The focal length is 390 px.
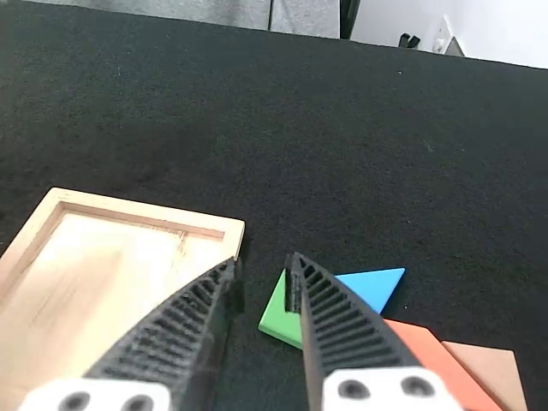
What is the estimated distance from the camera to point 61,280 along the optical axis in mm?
209

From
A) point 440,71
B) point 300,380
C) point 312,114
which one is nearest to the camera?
point 300,380

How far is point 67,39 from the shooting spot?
373 millimetres

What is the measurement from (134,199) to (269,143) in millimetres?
107

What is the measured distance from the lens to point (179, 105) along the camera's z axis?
31.8 centimetres

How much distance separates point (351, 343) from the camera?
0.093 meters

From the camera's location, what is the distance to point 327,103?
334 millimetres

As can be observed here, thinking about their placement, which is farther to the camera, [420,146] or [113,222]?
[420,146]

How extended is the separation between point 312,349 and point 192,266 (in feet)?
0.446

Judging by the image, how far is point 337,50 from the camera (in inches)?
15.40

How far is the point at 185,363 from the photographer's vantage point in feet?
0.266

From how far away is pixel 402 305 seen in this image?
0.218 meters

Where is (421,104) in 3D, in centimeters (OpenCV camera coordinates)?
(13.3, -8.4, 34.0)

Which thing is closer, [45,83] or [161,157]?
[161,157]

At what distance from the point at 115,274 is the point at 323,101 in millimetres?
219

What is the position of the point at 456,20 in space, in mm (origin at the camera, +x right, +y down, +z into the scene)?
(399, -383, 829)

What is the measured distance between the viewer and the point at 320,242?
0.239m

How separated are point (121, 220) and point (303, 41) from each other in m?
0.271

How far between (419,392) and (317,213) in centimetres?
18.0

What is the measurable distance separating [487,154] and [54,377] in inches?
12.54

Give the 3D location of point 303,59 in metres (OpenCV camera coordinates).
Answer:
(0.033, -0.137, 0.378)

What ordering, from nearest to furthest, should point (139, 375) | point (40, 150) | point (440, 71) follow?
point (139, 375)
point (40, 150)
point (440, 71)

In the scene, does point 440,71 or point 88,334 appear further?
point 440,71
